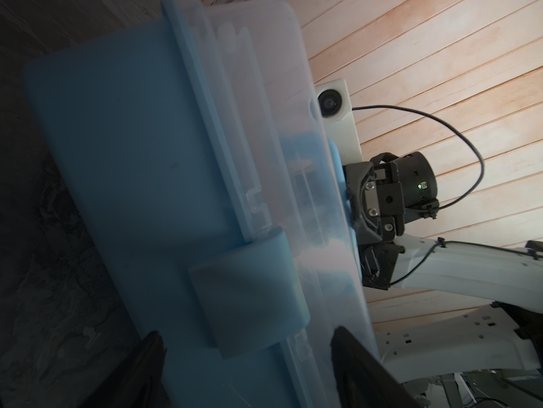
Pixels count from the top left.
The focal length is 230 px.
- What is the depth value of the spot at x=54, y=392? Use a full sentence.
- The camera's distance to the spot at x=54, y=392 comes out to 121 mm.
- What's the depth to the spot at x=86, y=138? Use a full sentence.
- The spot at x=86, y=138 has a depth from the camera of 84 mm.
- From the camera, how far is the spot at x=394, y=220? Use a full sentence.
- Looking through the camera, the spot at x=394, y=220 is about 219 mm away.
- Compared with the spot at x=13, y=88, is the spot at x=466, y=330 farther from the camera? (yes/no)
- yes
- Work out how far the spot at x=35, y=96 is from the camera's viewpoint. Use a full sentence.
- The estimated depth of the spot at x=35, y=96 from the camera is 78 mm.
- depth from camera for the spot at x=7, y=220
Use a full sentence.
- The camera's distance to the spot at x=7, y=220 comes out to 124 mm.
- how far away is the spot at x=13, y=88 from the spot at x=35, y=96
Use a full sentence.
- The spot at x=13, y=88 lies at a distance from the spot at x=35, y=96 of about 129 mm.
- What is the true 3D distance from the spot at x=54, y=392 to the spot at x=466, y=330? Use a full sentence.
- The direct distance between the spot at x=54, y=392 and the spot at x=466, y=330 works out to 453 mm.
